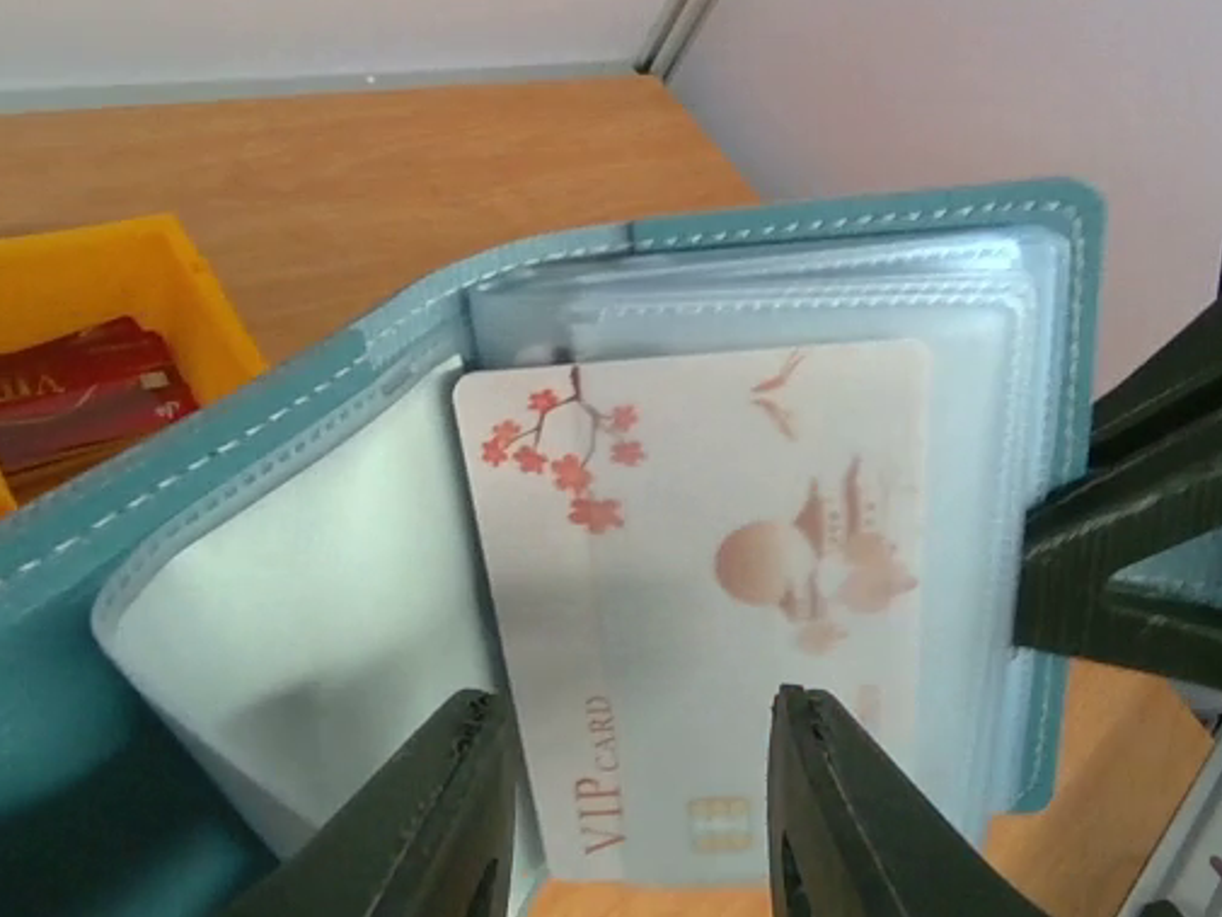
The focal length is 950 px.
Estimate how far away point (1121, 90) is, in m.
0.63
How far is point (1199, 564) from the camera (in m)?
0.13
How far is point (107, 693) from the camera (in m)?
0.09
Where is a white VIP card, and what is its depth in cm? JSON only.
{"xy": [700, 523], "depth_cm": 11.5}
